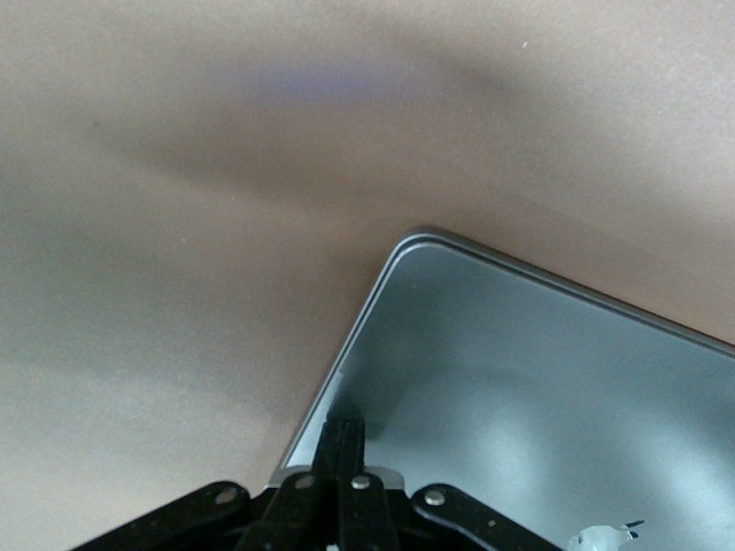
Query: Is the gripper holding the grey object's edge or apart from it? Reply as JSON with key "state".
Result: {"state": "unclear"}
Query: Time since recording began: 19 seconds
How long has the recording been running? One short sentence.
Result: It has been running for 19 seconds.
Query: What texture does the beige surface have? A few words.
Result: fine and slightly speckled
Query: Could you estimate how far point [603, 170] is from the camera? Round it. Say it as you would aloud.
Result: Twelve centimetres.
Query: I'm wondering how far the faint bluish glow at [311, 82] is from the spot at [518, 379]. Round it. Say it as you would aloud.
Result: Twelve centimetres.
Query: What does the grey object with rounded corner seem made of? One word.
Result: Metal
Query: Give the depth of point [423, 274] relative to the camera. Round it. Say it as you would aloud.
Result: Thirteen centimetres.
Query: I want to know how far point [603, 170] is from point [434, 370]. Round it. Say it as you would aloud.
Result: Eight centimetres.
